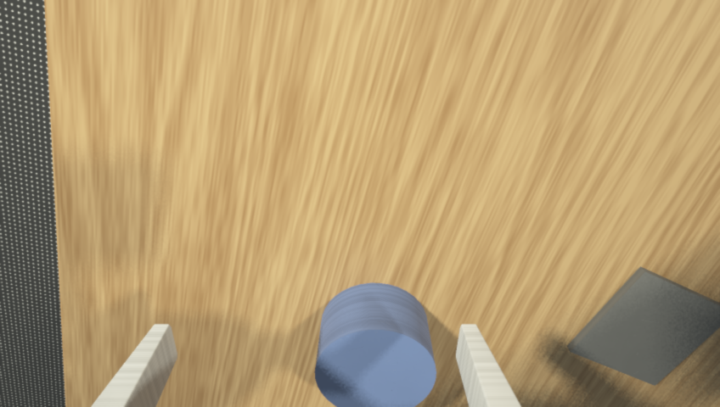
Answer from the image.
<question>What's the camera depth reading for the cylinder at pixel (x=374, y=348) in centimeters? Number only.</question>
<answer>18.3</answer>
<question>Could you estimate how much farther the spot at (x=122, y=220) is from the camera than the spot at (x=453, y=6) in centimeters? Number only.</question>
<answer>4.0</answer>
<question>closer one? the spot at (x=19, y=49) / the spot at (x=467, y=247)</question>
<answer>spot at (x=467, y=247)</answer>
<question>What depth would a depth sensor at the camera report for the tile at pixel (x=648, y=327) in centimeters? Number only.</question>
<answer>21.1</answer>
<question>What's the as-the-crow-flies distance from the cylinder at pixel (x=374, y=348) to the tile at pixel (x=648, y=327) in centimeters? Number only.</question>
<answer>13.3</answer>
